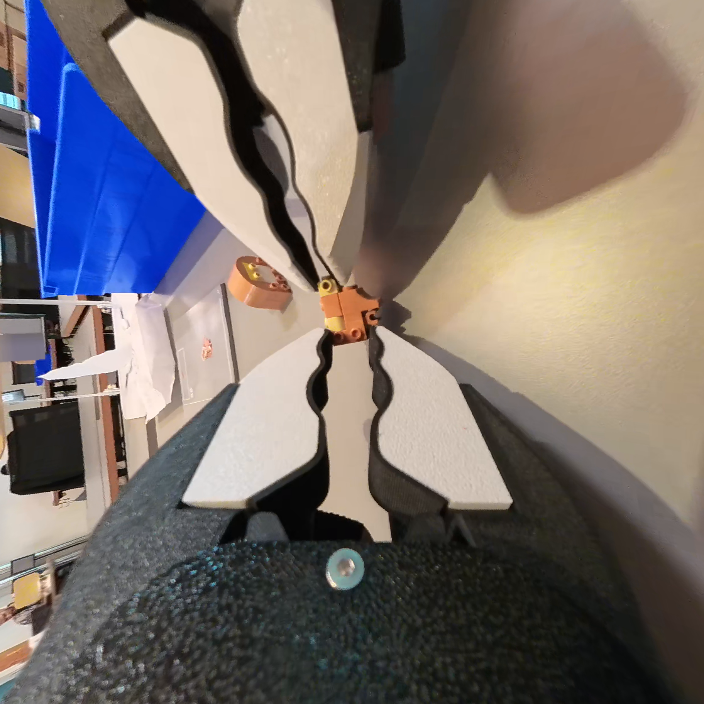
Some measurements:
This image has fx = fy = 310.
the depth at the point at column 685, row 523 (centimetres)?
8.7

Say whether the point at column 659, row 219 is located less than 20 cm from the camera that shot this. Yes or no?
yes

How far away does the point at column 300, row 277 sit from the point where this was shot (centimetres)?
12.9

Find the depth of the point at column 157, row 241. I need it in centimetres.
30.4

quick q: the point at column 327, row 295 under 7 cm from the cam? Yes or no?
no

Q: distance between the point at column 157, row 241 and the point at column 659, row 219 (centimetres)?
35.8

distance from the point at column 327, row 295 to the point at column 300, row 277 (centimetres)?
1.4

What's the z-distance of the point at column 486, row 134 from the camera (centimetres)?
12.1

